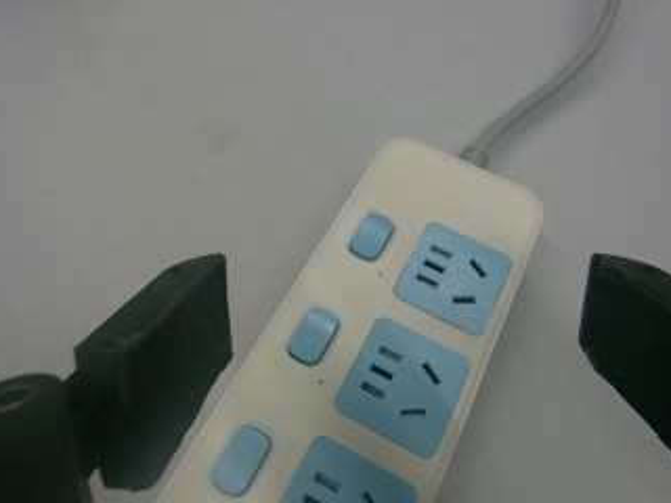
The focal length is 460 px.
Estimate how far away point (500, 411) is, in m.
0.170
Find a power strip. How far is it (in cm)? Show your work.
Position in the image: (334, 426)
Edges: (280, 306), (464, 419)
Size in the image = √((464 − 280)² + (419 − 306)²) = 216 px
Actual size ≈ 6.9 cm
Distance from the camera = focal length × actual size / size in the image = 460 × 6.9 / 216 = 14.7 cm
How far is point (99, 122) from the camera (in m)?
0.218
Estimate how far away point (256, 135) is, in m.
0.220
